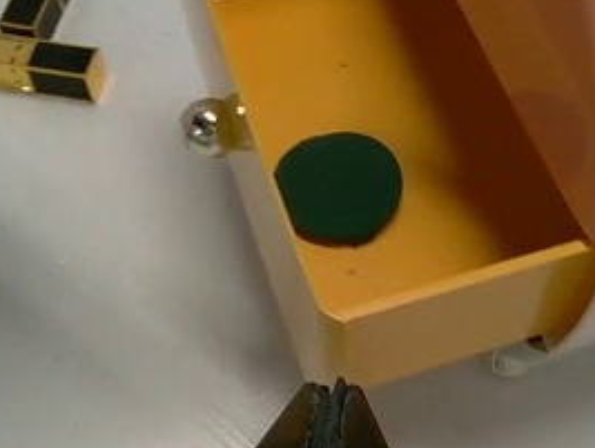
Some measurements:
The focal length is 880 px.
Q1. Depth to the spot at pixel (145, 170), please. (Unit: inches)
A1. about 19.6in

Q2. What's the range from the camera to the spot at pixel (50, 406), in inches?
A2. about 16.6in

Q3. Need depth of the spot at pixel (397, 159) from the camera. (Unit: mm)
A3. about 375mm

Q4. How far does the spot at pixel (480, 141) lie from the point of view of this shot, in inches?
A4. about 14.9in

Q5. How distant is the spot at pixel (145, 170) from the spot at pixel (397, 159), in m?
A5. about 0.177m

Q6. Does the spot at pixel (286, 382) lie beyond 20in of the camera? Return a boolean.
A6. false

